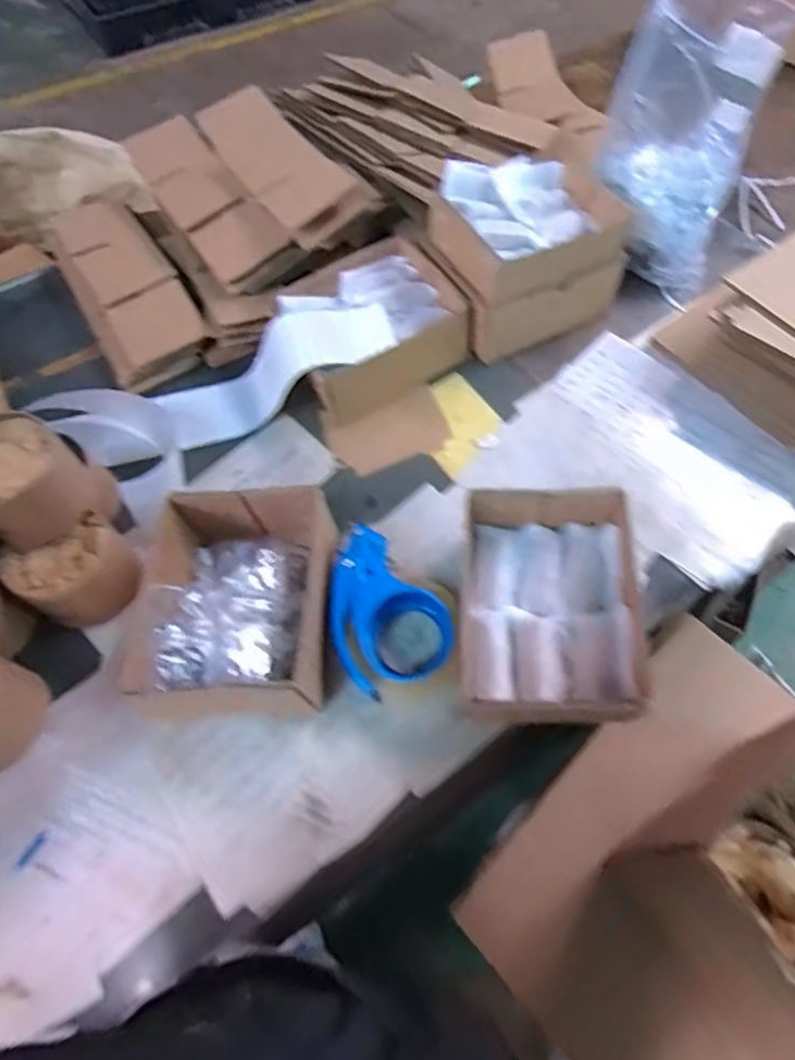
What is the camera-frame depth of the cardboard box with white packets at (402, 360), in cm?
77.1
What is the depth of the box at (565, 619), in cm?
57.4
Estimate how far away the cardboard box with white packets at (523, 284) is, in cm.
78.2
